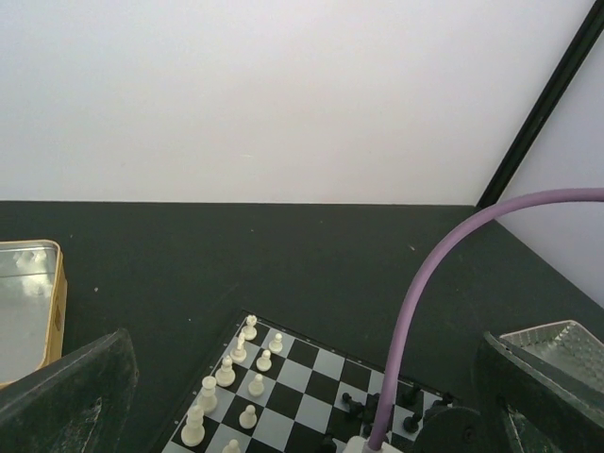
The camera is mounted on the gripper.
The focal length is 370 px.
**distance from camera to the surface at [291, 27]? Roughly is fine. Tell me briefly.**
Around 558 mm.

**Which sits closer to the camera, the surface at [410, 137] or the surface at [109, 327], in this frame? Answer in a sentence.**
The nearer one is the surface at [109, 327].

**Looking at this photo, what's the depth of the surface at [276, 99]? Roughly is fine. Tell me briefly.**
About 621 mm from the camera.

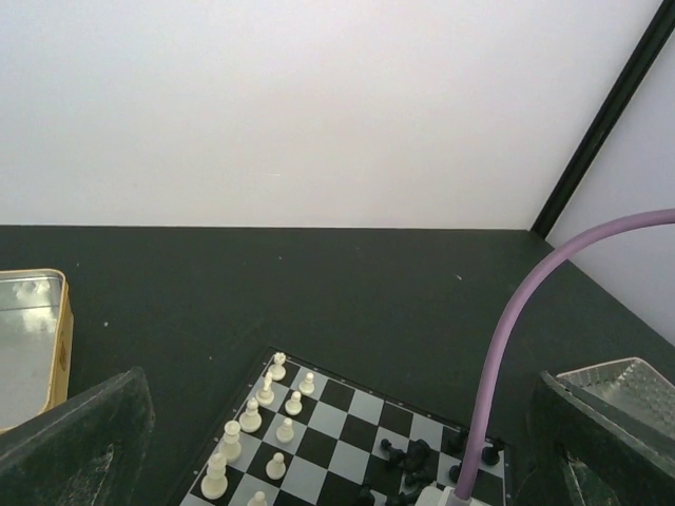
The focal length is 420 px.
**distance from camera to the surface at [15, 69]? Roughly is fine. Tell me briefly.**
Around 476 mm.

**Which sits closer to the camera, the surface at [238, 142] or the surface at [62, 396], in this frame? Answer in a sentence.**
The nearer one is the surface at [62, 396].

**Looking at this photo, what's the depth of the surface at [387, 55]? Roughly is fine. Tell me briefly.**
About 607 mm from the camera.

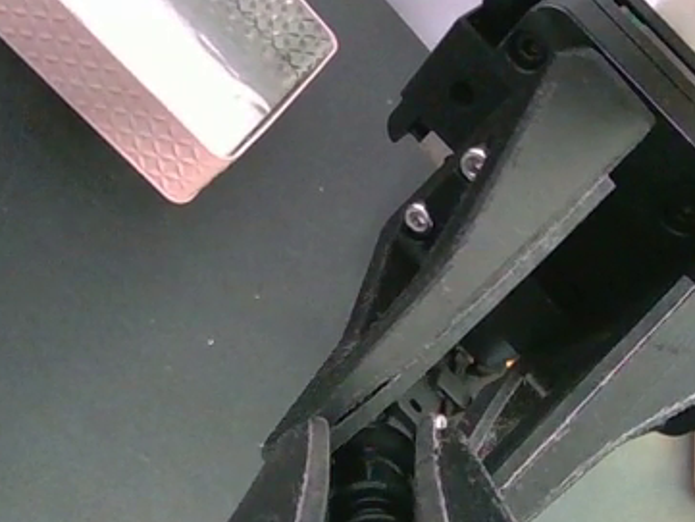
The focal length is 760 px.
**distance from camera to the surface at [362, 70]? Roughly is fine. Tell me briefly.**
Around 621 mm.

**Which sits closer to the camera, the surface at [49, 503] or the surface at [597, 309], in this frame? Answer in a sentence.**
The nearer one is the surface at [597, 309].

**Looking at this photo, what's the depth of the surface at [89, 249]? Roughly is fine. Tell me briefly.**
About 384 mm from the camera.

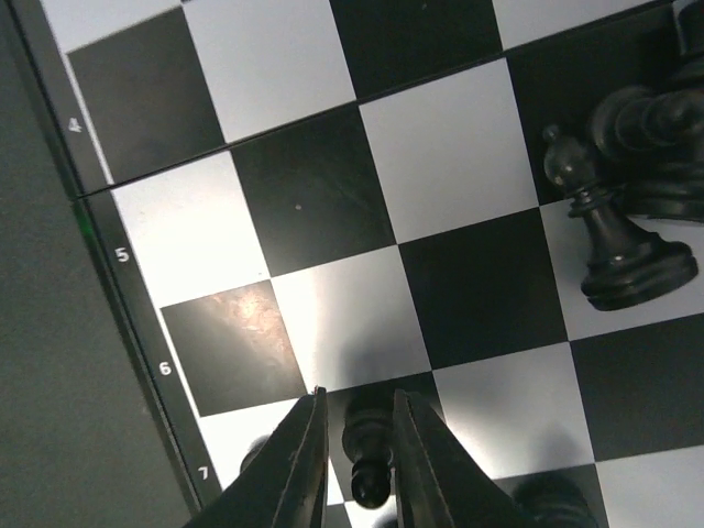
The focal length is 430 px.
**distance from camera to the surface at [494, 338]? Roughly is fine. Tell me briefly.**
Around 99 mm.

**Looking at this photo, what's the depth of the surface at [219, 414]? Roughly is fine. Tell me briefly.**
About 114 mm from the camera.

